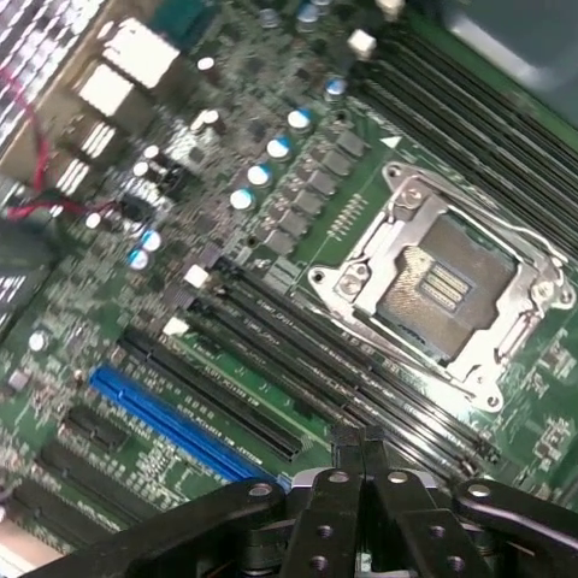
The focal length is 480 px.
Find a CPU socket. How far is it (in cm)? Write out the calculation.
Pixel: (444, 285)
Edge pixels: (367, 228), (525, 339)
Size in pixels = √((525 - 367)² + (339 - 228)²) = 193 px
Actual size ≈ 8.4 cm
Distance from the camera = focal length · actual size / size in pixels = 480 · 8.4 / 193 = 20.9 cm
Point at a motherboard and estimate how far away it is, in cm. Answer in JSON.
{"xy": [337, 225], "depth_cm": 20.7}
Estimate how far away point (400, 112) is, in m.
0.203
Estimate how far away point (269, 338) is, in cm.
20.7
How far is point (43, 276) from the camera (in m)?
0.202
